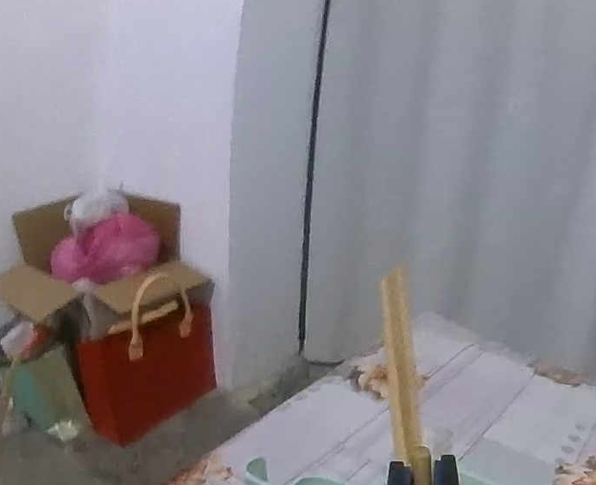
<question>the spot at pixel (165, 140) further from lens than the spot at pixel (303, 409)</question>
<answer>yes</answer>
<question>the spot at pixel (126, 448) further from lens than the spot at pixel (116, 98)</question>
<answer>no</answer>
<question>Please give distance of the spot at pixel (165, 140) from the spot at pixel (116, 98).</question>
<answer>0.26 metres</answer>
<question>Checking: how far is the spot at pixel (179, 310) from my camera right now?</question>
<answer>1.23 metres</answer>
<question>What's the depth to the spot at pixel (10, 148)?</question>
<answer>1.31 metres</answer>
